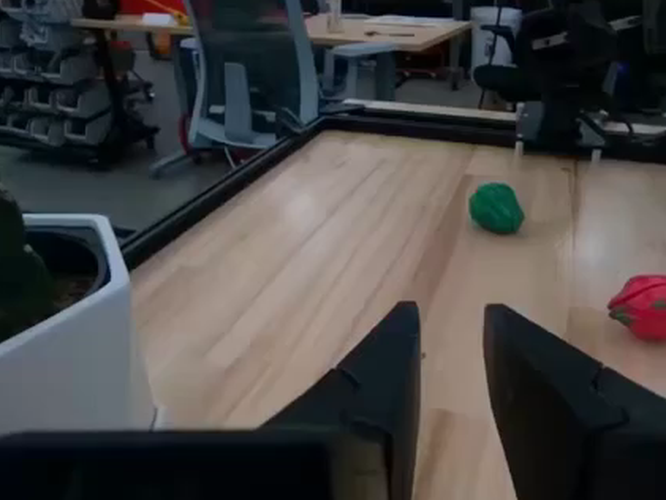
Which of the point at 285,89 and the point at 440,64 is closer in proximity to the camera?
the point at 285,89

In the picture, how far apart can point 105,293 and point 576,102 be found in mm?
655

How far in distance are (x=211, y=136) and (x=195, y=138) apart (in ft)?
0.297

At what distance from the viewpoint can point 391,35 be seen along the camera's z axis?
6.495ft

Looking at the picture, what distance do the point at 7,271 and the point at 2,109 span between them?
11.235ft

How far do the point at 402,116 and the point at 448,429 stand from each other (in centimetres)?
62.4

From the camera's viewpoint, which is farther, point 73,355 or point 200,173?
point 200,173

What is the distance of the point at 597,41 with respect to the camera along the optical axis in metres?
0.457

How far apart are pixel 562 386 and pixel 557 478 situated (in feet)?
0.041

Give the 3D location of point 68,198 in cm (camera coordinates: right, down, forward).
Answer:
(-130.7, -26.0, 276.0)

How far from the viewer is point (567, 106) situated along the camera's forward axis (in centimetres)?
67.2

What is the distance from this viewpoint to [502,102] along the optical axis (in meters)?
3.225

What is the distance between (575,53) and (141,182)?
2.707 meters

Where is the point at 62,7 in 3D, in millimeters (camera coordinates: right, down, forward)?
(-1282, -1168, 2624)

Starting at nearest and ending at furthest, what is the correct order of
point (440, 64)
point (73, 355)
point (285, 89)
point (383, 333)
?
point (383, 333), point (73, 355), point (285, 89), point (440, 64)

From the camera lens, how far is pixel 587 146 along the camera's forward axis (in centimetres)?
67.7

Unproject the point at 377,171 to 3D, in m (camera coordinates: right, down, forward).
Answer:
(0.060, -0.104, 0.677)

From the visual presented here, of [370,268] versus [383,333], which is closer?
[383,333]

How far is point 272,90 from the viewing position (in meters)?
1.775

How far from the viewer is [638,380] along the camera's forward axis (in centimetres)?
32.9

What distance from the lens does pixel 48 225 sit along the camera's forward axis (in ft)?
0.932

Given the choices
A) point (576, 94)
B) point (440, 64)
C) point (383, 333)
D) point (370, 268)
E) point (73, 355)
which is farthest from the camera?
point (440, 64)

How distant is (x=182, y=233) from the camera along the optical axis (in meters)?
0.555
